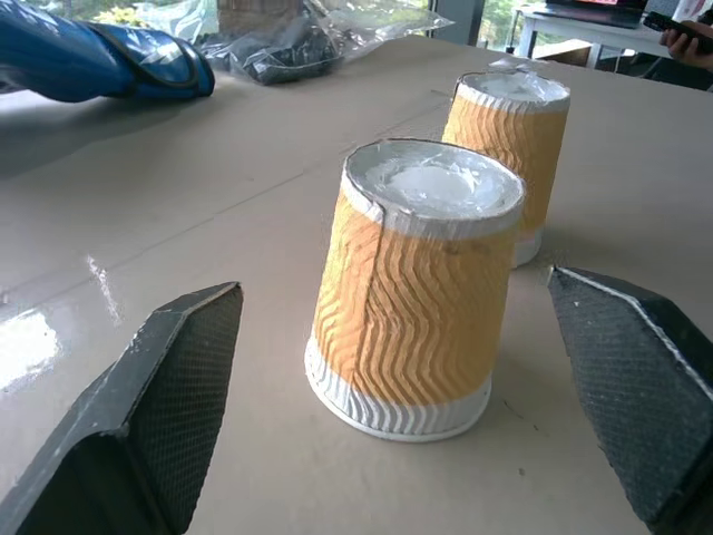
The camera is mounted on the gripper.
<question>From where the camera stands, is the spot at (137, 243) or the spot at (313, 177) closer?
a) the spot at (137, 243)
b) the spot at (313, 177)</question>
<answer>a</answer>
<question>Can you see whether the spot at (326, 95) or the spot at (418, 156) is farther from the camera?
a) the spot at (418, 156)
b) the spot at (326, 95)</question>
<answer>b</answer>
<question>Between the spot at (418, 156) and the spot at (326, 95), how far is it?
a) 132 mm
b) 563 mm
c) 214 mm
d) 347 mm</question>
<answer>d</answer>
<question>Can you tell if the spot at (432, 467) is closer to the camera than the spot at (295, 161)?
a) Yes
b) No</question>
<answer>a</answer>
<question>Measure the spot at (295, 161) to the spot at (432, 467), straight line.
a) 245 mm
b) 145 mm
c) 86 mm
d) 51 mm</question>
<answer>a</answer>
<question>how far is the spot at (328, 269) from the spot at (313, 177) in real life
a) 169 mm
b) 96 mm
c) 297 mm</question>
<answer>a</answer>
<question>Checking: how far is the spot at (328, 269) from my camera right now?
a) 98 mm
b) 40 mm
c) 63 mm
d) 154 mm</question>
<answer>d</answer>
